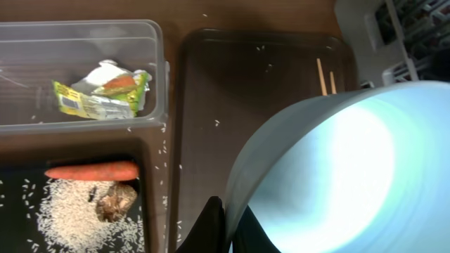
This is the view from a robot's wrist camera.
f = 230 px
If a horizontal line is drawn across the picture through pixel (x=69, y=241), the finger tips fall above it.
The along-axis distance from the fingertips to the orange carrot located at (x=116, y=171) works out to 19.3 cm.
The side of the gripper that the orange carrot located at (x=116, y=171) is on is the left.
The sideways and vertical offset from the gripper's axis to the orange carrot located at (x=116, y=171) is 15.7 cm to the left and 12.8 cm down.
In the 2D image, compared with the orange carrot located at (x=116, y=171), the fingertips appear lower.
